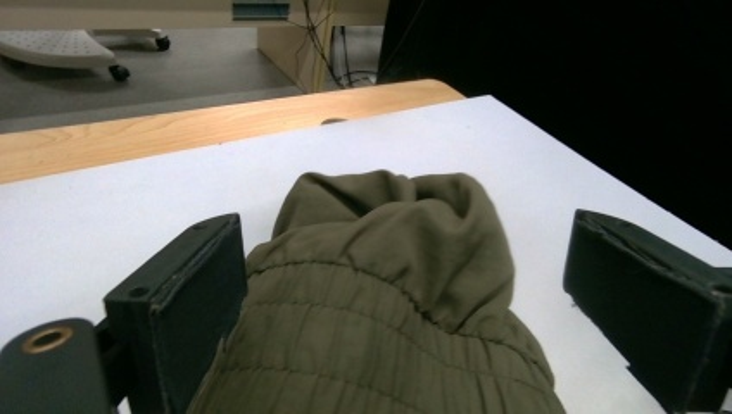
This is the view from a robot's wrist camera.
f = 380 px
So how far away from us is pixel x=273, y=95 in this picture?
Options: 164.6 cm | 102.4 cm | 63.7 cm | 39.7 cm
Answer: 164.6 cm
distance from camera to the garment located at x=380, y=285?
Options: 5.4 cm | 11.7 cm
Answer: 11.7 cm
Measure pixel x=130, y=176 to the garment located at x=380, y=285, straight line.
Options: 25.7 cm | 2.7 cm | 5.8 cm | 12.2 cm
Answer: 25.7 cm
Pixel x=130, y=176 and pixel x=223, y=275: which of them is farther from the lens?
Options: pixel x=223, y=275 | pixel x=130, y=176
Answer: pixel x=130, y=176
